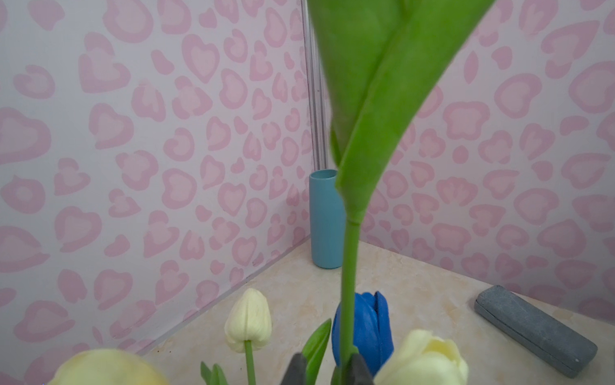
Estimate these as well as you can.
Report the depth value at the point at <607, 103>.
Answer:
roughly 422 mm
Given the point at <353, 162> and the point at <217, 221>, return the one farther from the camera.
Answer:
the point at <217, 221>
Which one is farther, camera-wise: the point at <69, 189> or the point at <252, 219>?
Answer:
the point at <252, 219>
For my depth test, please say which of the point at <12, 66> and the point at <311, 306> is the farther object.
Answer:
the point at <311, 306>
